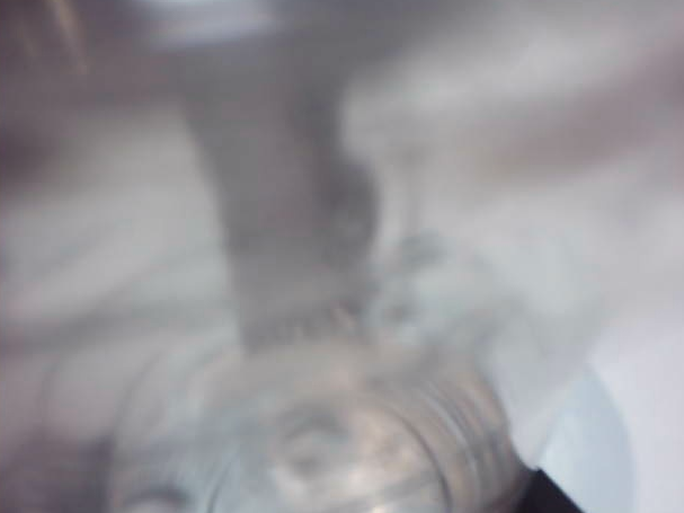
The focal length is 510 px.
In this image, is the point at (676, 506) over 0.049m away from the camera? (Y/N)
Y.
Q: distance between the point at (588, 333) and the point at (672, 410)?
~0.032m
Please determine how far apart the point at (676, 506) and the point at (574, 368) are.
It comes to 0.042m.
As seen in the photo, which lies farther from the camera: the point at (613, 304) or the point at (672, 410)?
I'd go with the point at (613, 304).
